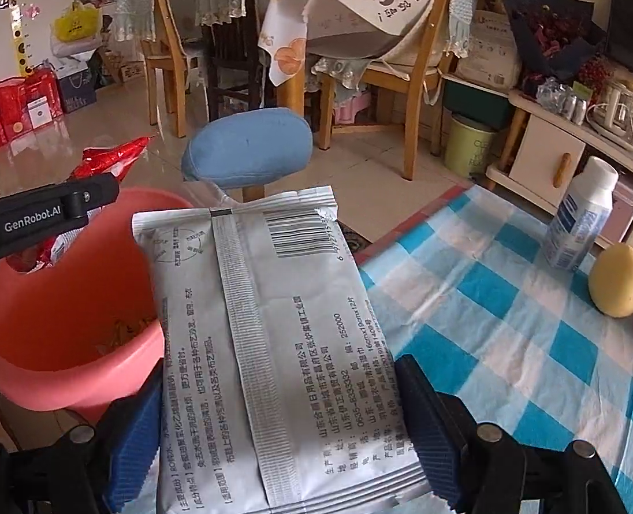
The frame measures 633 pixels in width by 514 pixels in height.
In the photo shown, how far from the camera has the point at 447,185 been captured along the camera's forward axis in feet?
4.55

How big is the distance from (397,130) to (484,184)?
625mm

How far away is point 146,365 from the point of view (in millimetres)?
201

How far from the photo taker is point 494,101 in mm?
1197

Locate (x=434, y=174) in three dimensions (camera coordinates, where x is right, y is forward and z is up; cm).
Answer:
(51.3, 145.2, 35.7)

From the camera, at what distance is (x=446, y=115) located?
146.2 cm

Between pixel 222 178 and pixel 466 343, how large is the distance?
17.23 inches

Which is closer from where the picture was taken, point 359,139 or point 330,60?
point 330,60

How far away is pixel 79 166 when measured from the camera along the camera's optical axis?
0.17m

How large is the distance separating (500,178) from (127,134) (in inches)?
74.24

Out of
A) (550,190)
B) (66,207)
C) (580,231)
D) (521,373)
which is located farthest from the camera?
(550,190)

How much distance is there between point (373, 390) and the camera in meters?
0.10

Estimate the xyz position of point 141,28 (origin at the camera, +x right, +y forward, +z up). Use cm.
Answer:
(-79.3, 126.6, 110.1)

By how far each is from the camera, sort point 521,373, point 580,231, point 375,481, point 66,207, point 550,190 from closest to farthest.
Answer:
point 375,481 < point 66,207 < point 521,373 < point 580,231 < point 550,190

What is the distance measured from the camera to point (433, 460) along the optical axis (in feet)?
0.25

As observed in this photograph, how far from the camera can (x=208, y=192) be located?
37.7cm

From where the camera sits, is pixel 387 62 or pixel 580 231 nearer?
pixel 580 231

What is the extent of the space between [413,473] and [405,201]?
125.8 cm

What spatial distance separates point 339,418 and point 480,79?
1.54m

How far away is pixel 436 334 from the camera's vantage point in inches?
10.72

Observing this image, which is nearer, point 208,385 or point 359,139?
point 208,385

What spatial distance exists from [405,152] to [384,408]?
4.437 ft

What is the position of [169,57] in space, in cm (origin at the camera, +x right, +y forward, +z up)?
(-69.0, 141.8, 98.4)
